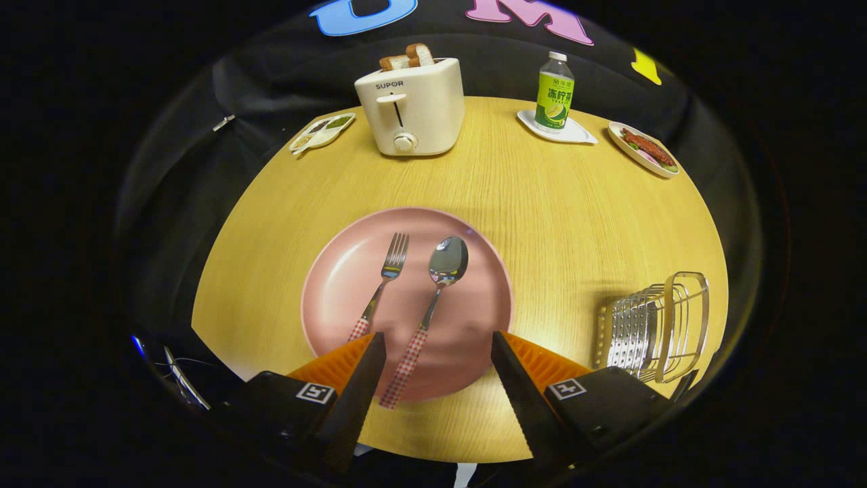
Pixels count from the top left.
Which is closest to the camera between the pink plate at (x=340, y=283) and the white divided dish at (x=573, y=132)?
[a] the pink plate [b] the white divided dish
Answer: a
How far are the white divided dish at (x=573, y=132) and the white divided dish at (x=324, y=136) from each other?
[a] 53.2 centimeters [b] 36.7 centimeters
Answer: a
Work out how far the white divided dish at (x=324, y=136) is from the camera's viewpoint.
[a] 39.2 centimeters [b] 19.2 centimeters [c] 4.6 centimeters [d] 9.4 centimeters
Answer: a
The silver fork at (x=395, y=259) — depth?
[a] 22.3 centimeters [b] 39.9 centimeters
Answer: a
